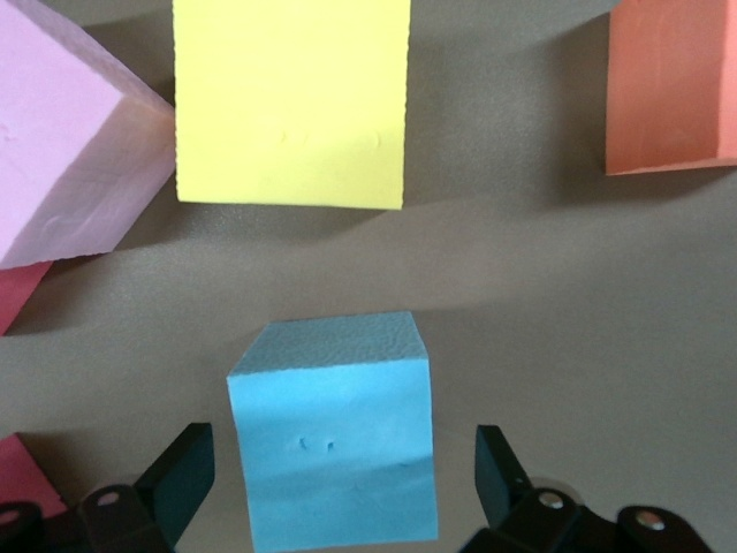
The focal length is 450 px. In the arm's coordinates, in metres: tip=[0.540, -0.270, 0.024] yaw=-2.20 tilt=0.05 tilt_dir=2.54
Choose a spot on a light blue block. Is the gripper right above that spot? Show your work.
Light blue block: pixel (334, 432)
Spot straight below the gripper: (344, 450)
Gap right in the image ≈ -0.001 m
Gap up in the image ≈ 0.022 m
Image right, in the arm's axes = (cos(yaw), sin(yaw)) = (cos(-2.20), sin(-2.20)) = (-0.589, -0.808)
Image up, in the arm's axes = (-sin(yaw), cos(yaw)) = (0.808, -0.589)
Move = gap right × image right + gap up × image up = -0.001 × (-0.589, -0.808) + 0.022 × (0.808, -0.589) = (0.018, -0.012) m
Goal = tip + move = (0.540, -0.270) + (0.018, -0.012) = (0.558, -0.282) m
Distance to move = √(0.018² + (-0.012)²) = 0.022 m
Lined up (within 0.02 m)? 0.022 ≥ 0.02, so no
